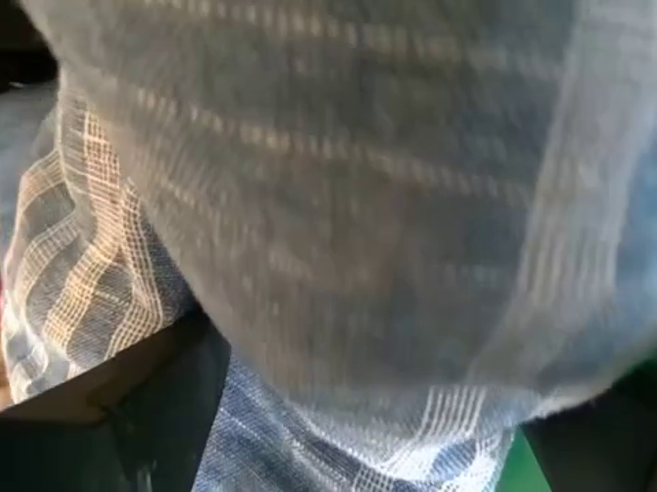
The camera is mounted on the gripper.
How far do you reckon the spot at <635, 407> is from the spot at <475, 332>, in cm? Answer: 2.5 cm
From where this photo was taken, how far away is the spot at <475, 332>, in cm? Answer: 6.7 cm
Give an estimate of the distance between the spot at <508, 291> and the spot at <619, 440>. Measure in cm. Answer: 3.0 cm
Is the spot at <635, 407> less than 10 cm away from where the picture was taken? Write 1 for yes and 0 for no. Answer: 1
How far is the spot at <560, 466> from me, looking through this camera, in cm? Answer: 8.1 cm
